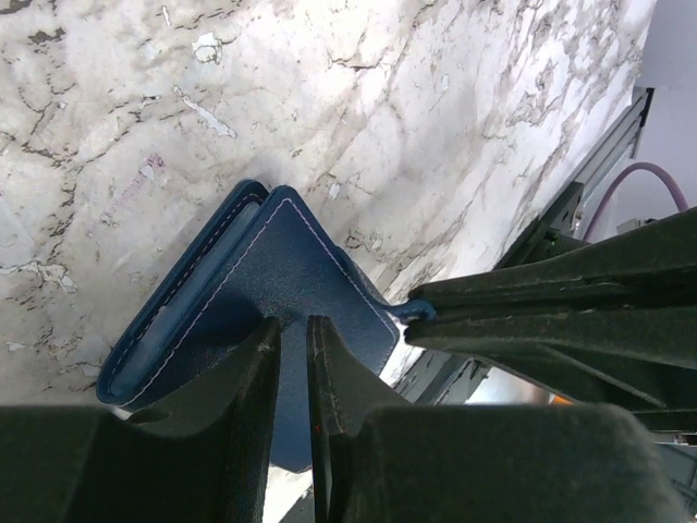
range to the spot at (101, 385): 12.0 cm.
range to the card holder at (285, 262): 14.3 cm.
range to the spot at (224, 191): 13.7 cm.
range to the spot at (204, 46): 11.7 cm.
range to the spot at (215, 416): 7.0 cm.
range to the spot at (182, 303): 12.4 cm.
